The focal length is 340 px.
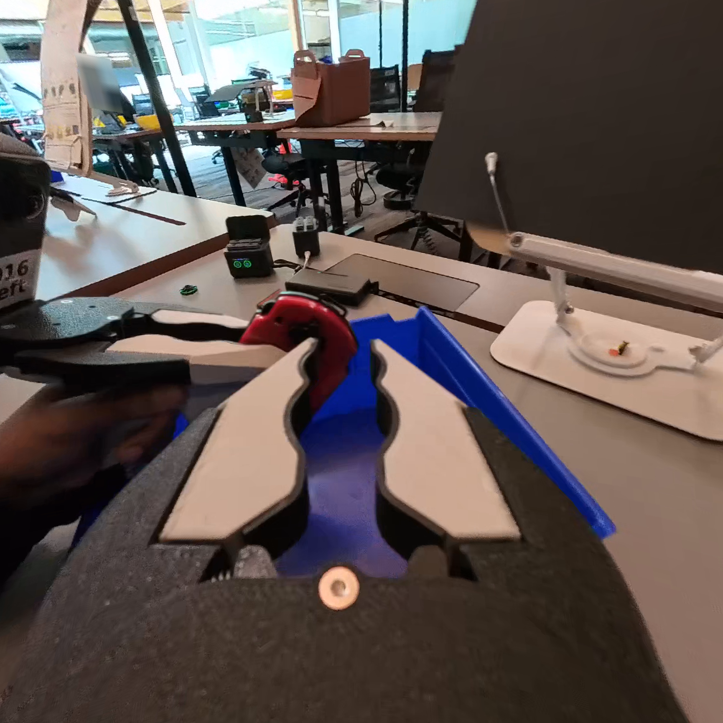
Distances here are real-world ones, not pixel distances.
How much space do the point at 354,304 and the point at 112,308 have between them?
1.149ft

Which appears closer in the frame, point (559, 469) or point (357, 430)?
point (559, 469)

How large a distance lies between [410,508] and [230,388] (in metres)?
0.150

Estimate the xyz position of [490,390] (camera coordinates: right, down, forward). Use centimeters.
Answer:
(8.6, 2.0, 22.9)

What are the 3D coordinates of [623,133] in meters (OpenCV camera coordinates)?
(0.198, -0.172, 0.271)

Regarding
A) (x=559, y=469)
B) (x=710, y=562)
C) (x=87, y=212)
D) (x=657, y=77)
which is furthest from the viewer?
(x=87, y=212)

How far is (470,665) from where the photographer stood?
0.142ft

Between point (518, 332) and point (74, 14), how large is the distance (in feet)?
4.440

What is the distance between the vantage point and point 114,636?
0.046 meters

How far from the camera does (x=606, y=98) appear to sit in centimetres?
27.6

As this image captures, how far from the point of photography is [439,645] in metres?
0.045

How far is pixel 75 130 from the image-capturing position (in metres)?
0.921

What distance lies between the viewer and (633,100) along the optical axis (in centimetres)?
26.5

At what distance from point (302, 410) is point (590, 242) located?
30.2 cm

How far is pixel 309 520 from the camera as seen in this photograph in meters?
0.260

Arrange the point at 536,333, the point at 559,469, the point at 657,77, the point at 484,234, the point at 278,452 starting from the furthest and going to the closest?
the point at 536,333
the point at 484,234
the point at 657,77
the point at 559,469
the point at 278,452

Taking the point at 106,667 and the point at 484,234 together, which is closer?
the point at 106,667

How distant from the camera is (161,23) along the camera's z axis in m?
5.010

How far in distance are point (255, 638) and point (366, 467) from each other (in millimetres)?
258

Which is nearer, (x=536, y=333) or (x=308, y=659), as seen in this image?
(x=308, y=659)

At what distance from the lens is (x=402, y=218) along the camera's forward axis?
299.1 cm

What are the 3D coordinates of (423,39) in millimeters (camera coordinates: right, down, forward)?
(874, -4563, 5035)

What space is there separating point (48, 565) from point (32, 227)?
24.9 cm
